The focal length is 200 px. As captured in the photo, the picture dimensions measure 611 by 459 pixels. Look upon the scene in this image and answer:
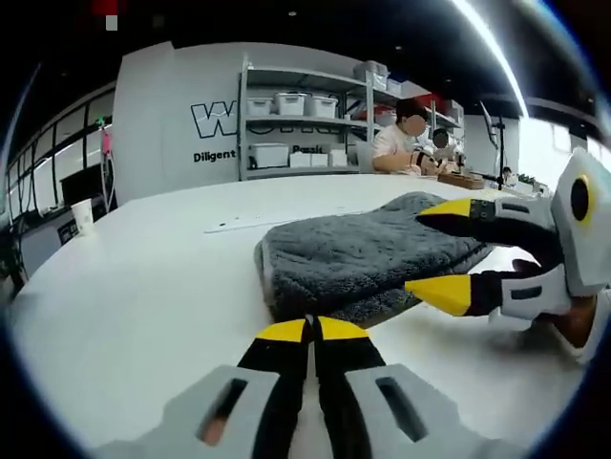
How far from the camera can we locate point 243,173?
1.868 metres

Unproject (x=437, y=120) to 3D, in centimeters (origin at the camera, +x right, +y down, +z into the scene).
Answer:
(268.6, -228.0, 312.1)

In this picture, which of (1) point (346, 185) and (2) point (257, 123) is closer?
(1) point (346, 185)

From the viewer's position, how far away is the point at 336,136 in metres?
2.764

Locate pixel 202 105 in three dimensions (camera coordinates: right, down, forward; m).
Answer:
(-1.314, -1.524, 1.891)

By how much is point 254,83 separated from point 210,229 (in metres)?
2.487

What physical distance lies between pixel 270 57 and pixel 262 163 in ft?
5.281

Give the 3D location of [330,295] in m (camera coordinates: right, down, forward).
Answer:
(0.015, 0.046, 0.135)

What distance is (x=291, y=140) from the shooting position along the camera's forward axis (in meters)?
2.531

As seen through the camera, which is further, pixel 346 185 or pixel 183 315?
pixel 346 185

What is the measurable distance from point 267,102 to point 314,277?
7.279ft

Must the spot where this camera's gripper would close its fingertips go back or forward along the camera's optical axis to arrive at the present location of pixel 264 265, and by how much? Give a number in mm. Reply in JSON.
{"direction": "forward", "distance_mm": 50}

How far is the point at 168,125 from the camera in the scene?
176.2cm

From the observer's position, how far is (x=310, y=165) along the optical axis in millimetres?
2275

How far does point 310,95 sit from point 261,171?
1.427 m

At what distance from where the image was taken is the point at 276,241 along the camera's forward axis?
0.663 ft

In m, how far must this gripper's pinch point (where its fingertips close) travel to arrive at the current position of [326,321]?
0.026

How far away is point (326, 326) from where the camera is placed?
0.315 ft

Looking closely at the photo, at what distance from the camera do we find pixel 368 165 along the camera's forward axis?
5.013ft

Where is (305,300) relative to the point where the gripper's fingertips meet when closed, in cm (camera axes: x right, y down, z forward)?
(0.0, -0.1, 0.9)

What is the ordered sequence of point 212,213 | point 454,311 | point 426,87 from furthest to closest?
point 426,87 → point 212,213 → point 454,311

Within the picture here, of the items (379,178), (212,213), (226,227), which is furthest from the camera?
(379,178)

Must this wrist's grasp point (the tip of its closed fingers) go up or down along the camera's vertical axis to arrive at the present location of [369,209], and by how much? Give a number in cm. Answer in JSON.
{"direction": "up", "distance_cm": 8.9}

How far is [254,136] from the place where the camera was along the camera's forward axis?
7.589ft

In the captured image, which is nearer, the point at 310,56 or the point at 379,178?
the point at 379,178

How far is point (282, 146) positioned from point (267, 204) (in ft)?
6.278

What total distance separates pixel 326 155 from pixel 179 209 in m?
2.265
